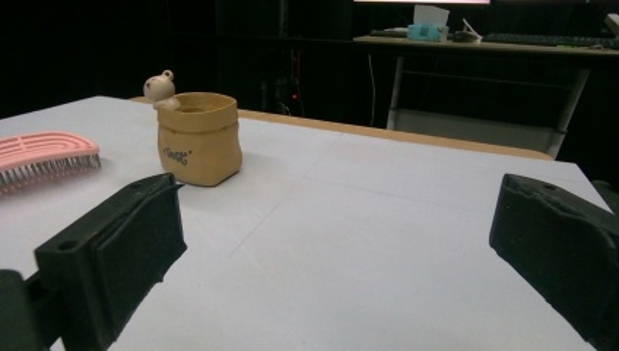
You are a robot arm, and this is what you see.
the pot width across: 3.0 inches.
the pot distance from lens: 11.5 inches.
